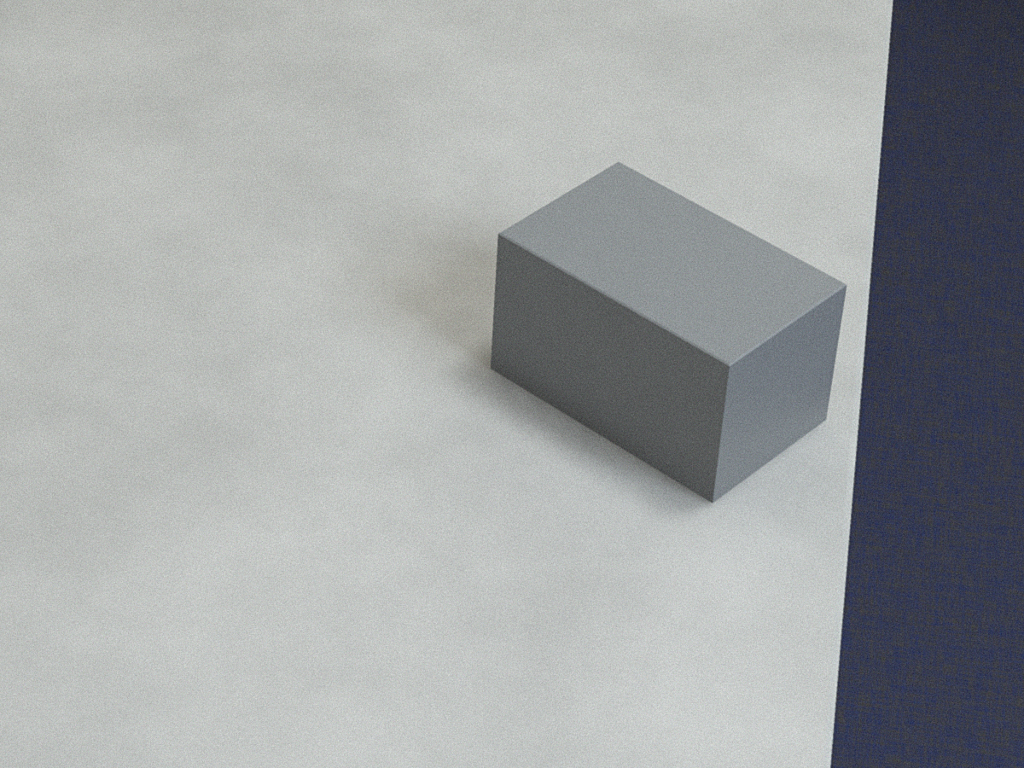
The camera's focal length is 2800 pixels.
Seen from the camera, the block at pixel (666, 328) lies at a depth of 0.764 m.
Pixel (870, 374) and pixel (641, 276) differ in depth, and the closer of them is pixel (641, 276).
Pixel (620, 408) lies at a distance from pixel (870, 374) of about 1.354 m.
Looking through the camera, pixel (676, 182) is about 0.907 m away.
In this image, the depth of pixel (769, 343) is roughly 0.764 m.
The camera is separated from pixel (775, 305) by 0.774 m.
